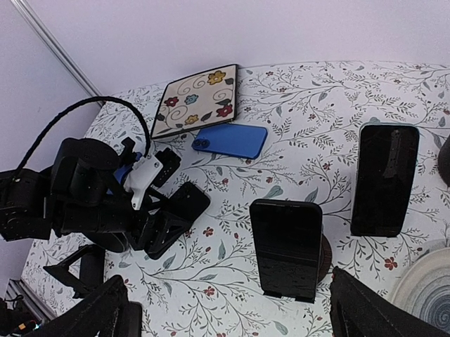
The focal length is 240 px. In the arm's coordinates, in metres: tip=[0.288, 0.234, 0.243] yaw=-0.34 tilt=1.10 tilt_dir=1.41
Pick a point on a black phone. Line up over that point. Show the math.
Black phone: at (388, 147)
Where the gripper would land: (289, 304)
Offset right in the image ~ 0.143 m
Offset up in the image ~ 0.128 m
Image right, in the arm's axes = (cos(yaw), sin(yaw)) = (cos(-0.34), sin(-0.34)) = (0.943, -0.333)
Image up, in the arm's axes = (-sin(yaw), cos(yaw)) = (0.333, 0.943)
Move = offset right * image right + offset up * image up = 0.143 * (0.943, -0.333) + 0.128 * (0.333, 0.943) = (0.177, 0.073) m
Target = tip + move = (0.288, 0.234) + (0.177, 0.073) = (0.465, 0.307) m
Length of the move = sqrt(0.177**2 + 0.073**2) = 0.191 m
Already lined up (within 0.02 m)? 0.191 >= 0.02, so no
